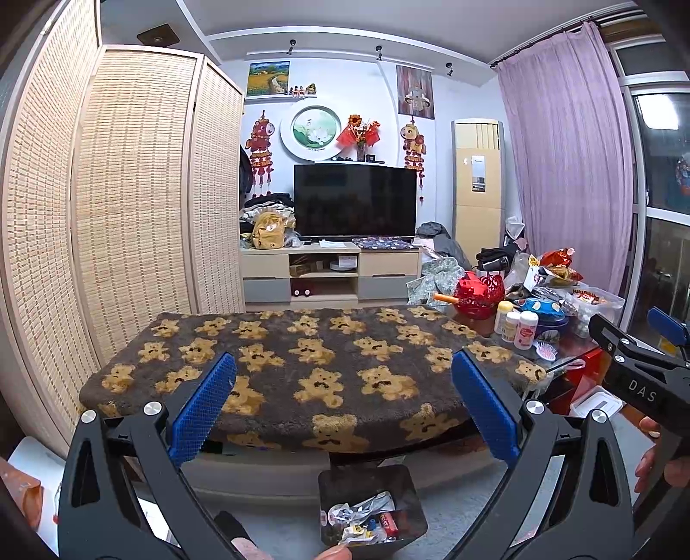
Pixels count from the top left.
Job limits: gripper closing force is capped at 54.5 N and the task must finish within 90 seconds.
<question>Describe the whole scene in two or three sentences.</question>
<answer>A lived-in room is seen past dark gripper arms with blue pads. A table with a patterned cover stands in the middle, with bottles and other items crowded at its right end and an open bin in front of it. Behind it are a television on a cabinet, festive red wall hangings, a folding screen on the left and a purple curtain on the right.</answer>
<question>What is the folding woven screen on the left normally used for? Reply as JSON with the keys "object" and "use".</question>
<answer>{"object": "folding screen", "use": "dividing a room or giving privacy"}</answer>
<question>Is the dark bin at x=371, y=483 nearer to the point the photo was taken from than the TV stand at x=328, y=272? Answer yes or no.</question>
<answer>Yes.</answer>
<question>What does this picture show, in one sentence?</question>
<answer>It shows a cluttered living room with a cloth-covered table in front of a television, viewed from between gripper arms.</answer>
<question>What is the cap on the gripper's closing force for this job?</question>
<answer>The gripper's closing force is capped at 54.5 N.</answer>
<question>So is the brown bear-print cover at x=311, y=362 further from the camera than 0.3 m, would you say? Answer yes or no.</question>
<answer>Yes.</answer>
